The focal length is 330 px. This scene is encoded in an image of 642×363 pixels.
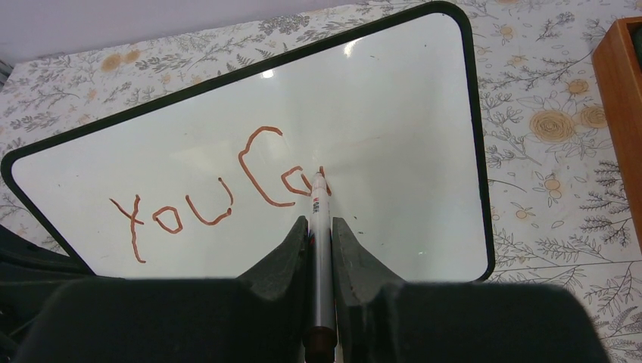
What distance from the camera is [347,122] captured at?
0.195m

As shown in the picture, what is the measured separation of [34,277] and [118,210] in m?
0.087

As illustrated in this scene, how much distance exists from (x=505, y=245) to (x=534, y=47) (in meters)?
0.239

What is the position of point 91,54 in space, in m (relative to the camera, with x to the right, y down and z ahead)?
(-0.414, -0.234, 0.577)

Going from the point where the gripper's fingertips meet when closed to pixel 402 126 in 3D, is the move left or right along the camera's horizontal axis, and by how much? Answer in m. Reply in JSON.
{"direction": "right", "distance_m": 0.047}

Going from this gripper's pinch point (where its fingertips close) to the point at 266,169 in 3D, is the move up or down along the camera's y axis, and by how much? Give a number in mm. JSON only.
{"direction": "up", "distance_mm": 29}

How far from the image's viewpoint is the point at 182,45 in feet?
1.721

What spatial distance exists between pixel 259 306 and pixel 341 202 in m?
0.179

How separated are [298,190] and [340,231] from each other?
9.8cm

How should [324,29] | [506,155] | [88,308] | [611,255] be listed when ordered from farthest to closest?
[324,29]
[506,155]
[611,255]
[88,308]

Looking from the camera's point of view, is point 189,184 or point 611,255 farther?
point 611,255

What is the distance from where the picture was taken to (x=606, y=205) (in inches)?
11.32

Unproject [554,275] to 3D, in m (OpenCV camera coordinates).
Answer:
(0.196, 0.077, 0.275)

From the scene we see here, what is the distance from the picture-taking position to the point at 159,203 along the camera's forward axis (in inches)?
8.65

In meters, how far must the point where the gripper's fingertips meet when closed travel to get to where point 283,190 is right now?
0.074

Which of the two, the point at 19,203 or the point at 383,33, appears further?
the point at 19,203

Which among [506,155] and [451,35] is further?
[506,155]

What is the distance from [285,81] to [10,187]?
0.635 feet

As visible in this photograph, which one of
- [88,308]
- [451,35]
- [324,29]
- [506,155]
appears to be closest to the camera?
[88,308]

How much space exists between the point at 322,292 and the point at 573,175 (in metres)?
0.317

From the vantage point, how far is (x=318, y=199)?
6.94 inches

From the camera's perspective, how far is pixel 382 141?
0.655 ft

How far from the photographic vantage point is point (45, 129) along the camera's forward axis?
52.0 centimetres

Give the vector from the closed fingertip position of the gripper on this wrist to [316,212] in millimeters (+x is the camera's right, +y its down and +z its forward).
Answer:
(-3, -5, 10)

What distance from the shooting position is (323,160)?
0.678ft

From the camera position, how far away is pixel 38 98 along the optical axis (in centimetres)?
56.0

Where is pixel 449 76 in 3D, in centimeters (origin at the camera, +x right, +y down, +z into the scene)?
(6.9, -6.1, 18.1)
